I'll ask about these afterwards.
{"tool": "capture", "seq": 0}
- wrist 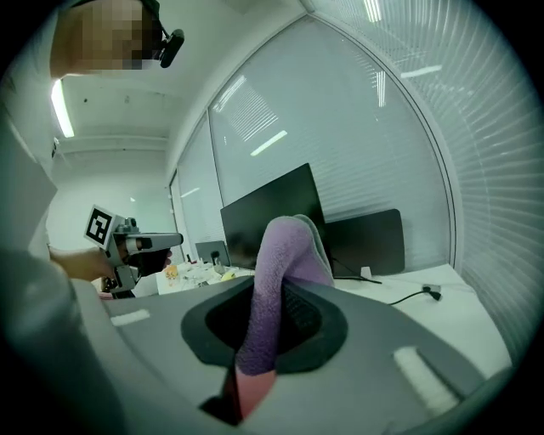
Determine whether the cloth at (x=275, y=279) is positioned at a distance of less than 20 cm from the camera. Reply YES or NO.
YES
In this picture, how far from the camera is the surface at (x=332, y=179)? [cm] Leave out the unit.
52.3
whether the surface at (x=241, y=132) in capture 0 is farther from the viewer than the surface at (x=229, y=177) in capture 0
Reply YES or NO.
NO
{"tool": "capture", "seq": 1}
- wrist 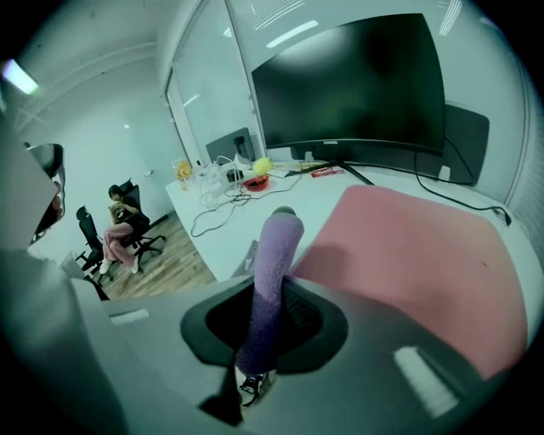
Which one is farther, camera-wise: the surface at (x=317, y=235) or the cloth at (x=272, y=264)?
surface at (x=317, y=235)
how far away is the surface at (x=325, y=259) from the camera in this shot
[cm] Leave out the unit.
17.7
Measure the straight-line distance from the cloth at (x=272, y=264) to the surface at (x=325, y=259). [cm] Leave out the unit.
12.4
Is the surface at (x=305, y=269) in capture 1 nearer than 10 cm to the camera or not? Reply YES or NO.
NO
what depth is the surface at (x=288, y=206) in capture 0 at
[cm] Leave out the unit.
46.0
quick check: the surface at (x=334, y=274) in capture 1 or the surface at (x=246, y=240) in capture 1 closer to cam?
surface at (x=334, y=274) in capture 1
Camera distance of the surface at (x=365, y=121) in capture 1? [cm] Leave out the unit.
26.1
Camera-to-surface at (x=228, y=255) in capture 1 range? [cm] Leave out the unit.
23.8
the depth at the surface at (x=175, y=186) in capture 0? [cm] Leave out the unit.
232.5
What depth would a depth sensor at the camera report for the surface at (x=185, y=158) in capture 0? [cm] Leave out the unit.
163.5
